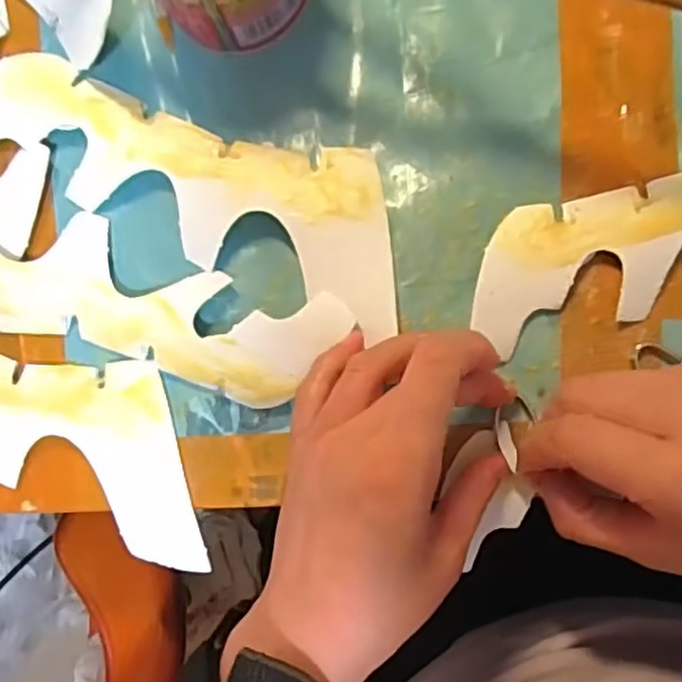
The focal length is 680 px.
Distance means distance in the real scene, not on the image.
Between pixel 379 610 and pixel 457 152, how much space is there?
19.0 cm

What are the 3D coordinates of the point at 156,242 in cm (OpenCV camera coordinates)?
(-8.0, -3.9, 31.0)

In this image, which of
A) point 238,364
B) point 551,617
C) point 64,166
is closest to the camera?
point 238,364

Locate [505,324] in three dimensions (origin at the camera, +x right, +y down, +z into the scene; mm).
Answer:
(70, -4, 287)

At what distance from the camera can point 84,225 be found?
0.311 meters

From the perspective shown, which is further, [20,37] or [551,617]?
[551,617]

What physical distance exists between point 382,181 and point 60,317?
0.152 meters

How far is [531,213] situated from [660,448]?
118 millimetres

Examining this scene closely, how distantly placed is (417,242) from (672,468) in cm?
13.9

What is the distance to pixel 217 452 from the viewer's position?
0.298 m

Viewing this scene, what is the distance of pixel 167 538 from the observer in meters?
0.300

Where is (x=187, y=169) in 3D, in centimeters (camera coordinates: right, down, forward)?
(-6.3, -6.8, 30.1)

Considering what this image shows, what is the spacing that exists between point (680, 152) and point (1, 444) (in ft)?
1.045

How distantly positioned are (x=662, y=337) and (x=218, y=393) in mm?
191

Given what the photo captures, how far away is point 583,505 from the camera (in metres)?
0.251

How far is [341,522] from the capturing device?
22.5 centimetres

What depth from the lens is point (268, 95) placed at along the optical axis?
1.028 ft

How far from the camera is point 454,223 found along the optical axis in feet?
0.968

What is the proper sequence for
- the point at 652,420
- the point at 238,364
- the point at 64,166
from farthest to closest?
the point at 64,166
the point at 238,364
the point at 652,420

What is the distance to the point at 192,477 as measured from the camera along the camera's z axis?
0.979 ft

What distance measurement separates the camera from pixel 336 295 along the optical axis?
0.291 m

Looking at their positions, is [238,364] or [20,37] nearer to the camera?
[238,364]
